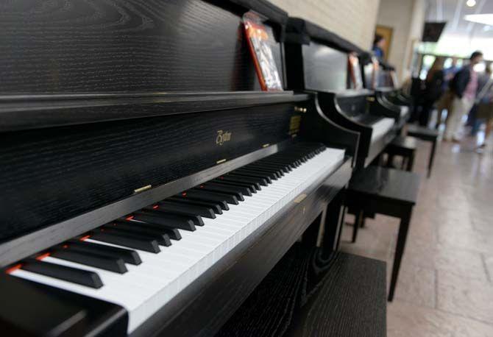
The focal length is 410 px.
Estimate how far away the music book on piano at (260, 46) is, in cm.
162.2
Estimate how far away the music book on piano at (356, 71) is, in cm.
346.3
